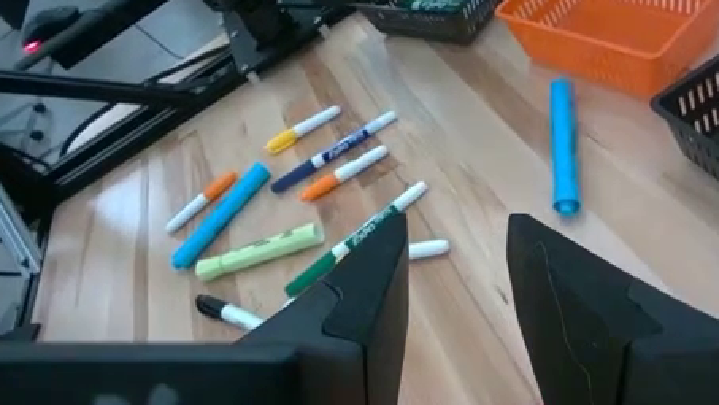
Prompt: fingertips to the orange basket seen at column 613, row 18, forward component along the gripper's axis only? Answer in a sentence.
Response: Along the tool axis, the orange basket seen at column 613, row 18 sits beyond the tool tip by 365 mm.

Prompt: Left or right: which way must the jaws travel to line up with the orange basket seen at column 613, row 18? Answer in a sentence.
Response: The side of the gripper that the orange basket seen at column 613, row 18 is on is the right.

